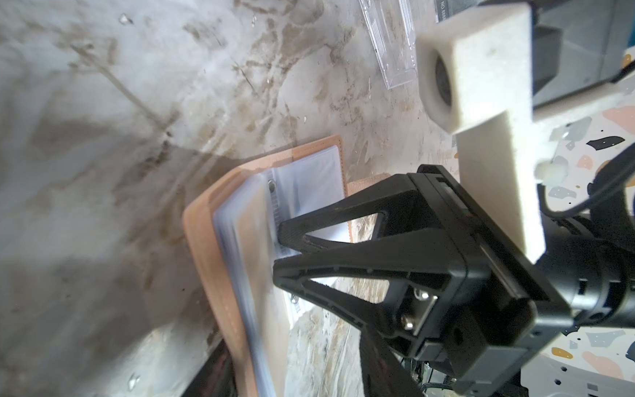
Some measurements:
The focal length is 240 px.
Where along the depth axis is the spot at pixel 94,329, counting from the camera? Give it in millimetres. 78 mm
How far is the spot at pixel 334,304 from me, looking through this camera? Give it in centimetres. 11.8 cm
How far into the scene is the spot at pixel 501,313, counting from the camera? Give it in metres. 0.094 m
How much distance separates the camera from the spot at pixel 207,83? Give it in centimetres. 10.7 cm
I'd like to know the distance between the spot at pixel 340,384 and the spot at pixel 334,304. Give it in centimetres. 15.0 cm
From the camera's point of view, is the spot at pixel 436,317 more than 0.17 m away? No
